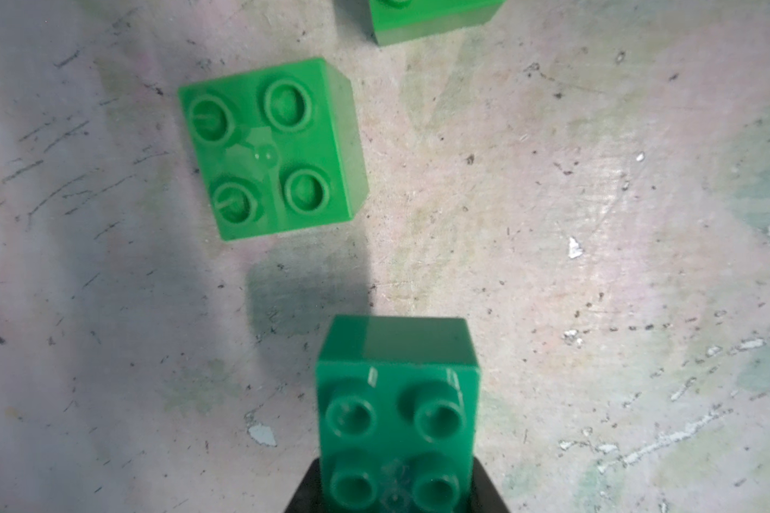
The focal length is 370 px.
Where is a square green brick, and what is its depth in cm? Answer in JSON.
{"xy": [274, 132], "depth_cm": 7.4}
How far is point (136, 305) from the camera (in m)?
0.13
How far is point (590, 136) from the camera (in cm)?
10.7
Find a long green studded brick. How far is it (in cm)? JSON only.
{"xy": [397, 368], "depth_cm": 7.0}
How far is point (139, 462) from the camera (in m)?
0.15
